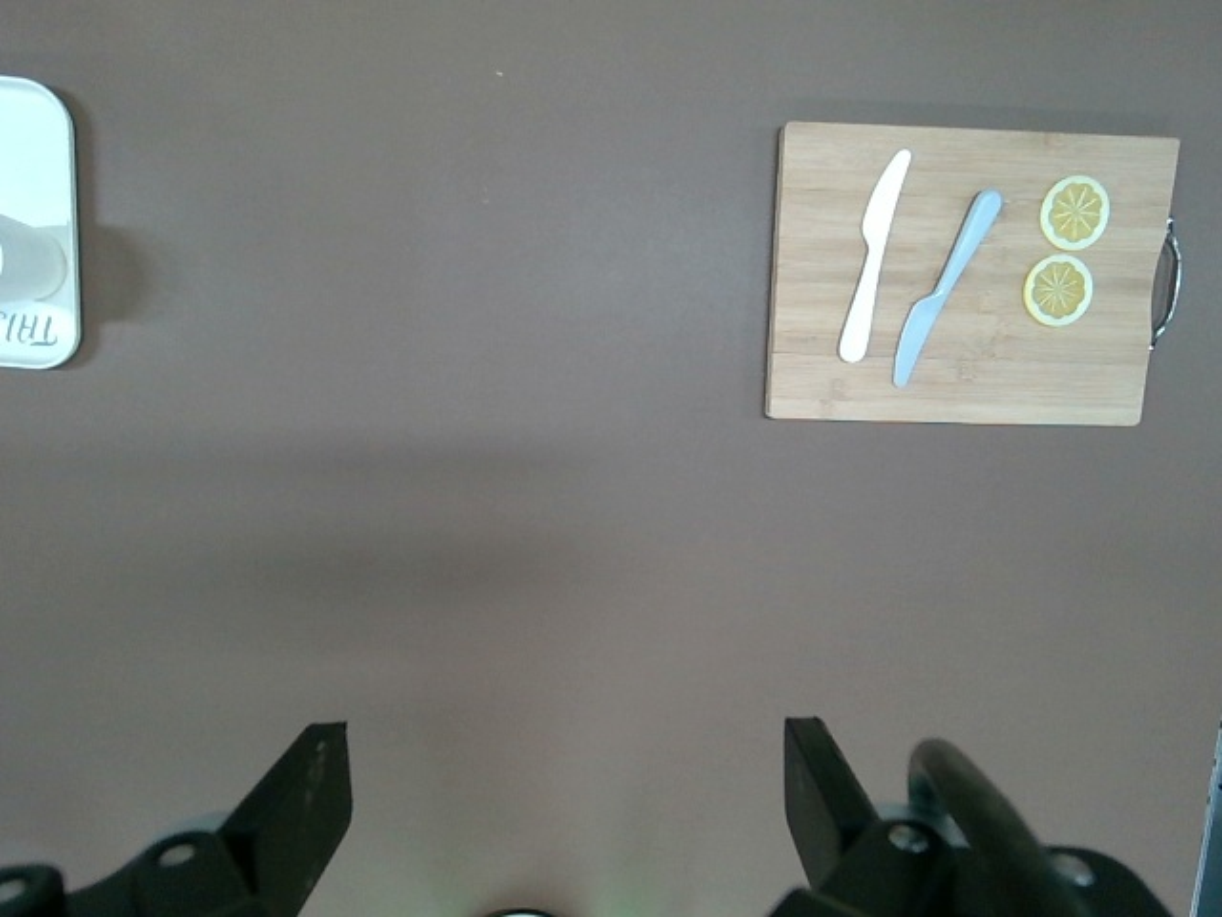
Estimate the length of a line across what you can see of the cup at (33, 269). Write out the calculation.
Physical size ≈ 5.3 cm
Opposite edges: (33, 228), (33, 298)
Apparent size = 298 − 228 = 70 px
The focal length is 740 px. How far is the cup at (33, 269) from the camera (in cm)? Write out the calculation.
Distance from the camera = focal length × physical size / apparent size = 740 × 5.3 / 70 = 56.0 cm
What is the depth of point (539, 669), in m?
0.663
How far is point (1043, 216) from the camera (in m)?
0.610
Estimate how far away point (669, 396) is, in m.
0.630
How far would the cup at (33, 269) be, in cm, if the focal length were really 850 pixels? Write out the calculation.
Distance from the camera = focal length × physical size / apparent size = 850 × 5.3 / 70 = 64.4 cm
